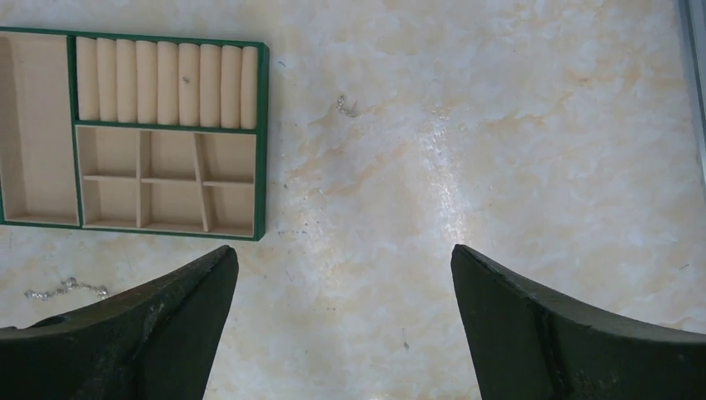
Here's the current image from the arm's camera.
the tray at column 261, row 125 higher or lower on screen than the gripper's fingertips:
higher
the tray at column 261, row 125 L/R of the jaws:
left
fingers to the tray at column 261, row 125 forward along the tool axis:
15 centimeters
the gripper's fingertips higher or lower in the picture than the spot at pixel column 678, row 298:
higher
